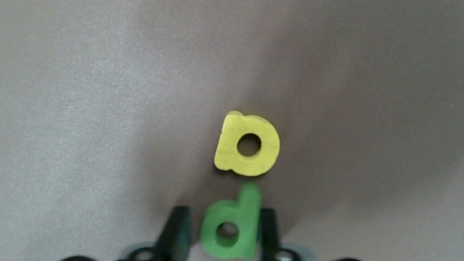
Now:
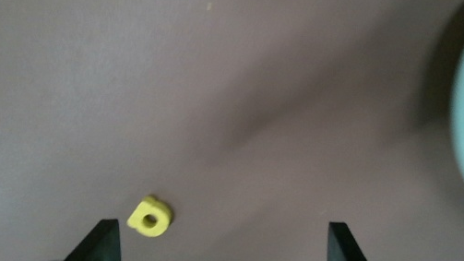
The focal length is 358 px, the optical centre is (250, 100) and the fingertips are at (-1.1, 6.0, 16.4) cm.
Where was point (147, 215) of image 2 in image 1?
[243, 137]
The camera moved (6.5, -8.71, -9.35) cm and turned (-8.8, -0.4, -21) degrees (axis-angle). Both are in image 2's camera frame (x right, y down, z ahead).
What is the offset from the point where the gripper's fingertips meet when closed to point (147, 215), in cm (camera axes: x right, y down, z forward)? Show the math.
In image 1: (243, 137)
Lens distortion: small
Without the rotation = (243, 137) rotated by (8.8, 0.4, 21) degrees = (243, 79)
Disparity in y = 79 - 215 = -136 px
Pixels from centre = 79 - 100 = -21 px
Depth = (focal length · move down - pixels from centre · move ahead) / disparity = (358 · (-8.71) - (-21) · (-9.35)) / (-136) = (-3118.18 - 196.35) / (-136) = -3314.53 / (-136) = 24.4 cm
Right of the camera = (x - centre x) · depth / focal length = (147 - 250) · 24.4 / 358 = -7.0 cm
Down from the camera = (y - centre y) · depth / focal length = (215 - 100) · 24.4 / 358 = 7.8 cm
Offset = (right, down, depth) - fingertips = (-7.0, 7.8, 24.4) - (-1.1, 6.0, 16.4) = (-5.9, 1.8, 8.0) cm
Between the fingers? no
